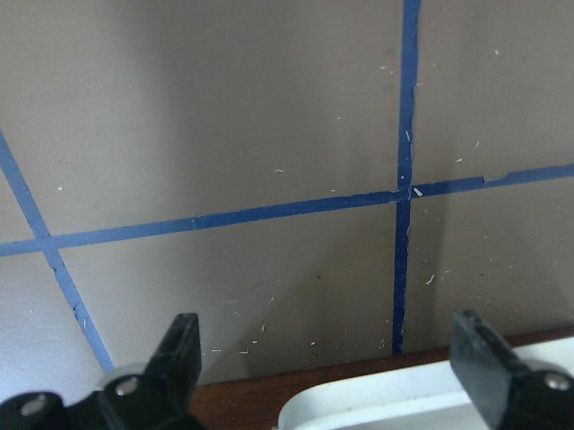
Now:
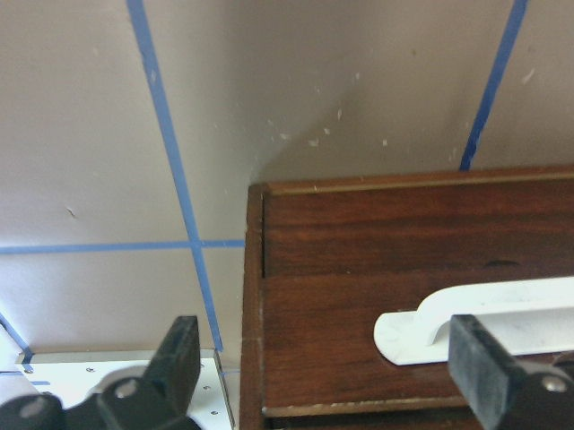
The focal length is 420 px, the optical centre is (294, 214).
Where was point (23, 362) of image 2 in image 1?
out of view
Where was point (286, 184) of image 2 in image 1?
[227, 391]
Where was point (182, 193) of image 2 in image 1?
hidden
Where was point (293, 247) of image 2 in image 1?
out of view
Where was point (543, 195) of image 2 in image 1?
hidden
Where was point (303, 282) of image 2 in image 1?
out of view
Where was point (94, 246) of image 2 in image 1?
out of view
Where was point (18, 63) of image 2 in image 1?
out of view
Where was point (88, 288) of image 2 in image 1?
out of view
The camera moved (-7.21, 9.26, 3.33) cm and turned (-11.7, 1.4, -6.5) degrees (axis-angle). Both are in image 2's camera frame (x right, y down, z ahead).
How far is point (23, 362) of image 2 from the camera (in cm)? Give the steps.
Same point in image 1: out of view, so can't triangulate
Depth ≈ 51.5 cm
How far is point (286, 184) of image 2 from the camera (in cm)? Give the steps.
Same point in image 1: (227, 391)
Lens distortion: small
Corrected for the turn = (227, 391) rotated by (11.7, -1.4, 6.5) degrees = (207, 289)
Shift in y = 289 - 184 = 105 px
Pixels from centre = 289 - 214 = 75 px
Depth = (focal length · move down - pixels from centre · move ahead) / shift = (420 · 9.26 - 75 · 3.33) / 105 = (3889.2 - 249.75) / 105 = 3639.45 / 105 = 34.7 cm
